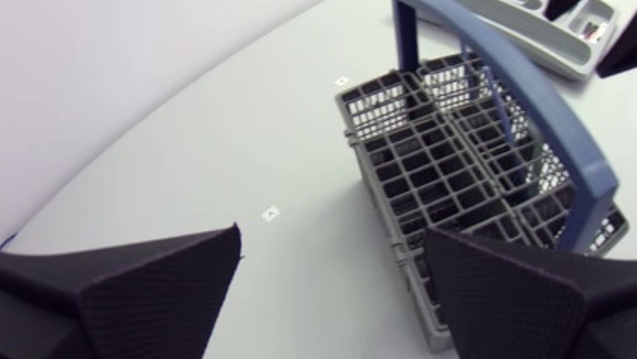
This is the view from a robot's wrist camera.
(1) Which one is closer to the lens, the spot at (368, 8) or the spot at (218, 209), in this image?
Solution: spot at (218, 209)
(2) How far is the spot at (396, 122) from the spot at (529, 266) (inches)? Round it.
Solution: 9
(3) How far from the spot at (218, 209) is the spot at (424, 183) (inches)? Round it.
Solution: 11
(4) Estimate how far the spot at (572, 192) lies from the spot at (368, 8) in the physical scene. Answer in inches. Round it.
Solution: 22
(5) Find out if the spot at (572, 192) is farther than 4 inches from the camera
Solution: Yes
(6) In terms of depth, which comes first from the camera: the spot at (140, 235) or the spot at (529, 266)?
Solution: spot at (529, 266)
